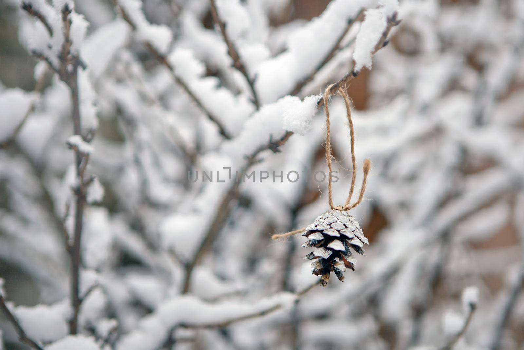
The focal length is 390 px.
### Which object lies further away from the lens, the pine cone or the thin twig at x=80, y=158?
the thin twig

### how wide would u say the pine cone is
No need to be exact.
roughly 41 millimetres

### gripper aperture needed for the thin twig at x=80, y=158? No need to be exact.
roughly 7 millimetres

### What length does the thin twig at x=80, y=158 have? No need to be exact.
roughly 207 millimetres

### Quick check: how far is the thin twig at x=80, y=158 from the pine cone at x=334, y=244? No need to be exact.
roughly 165 millimetres

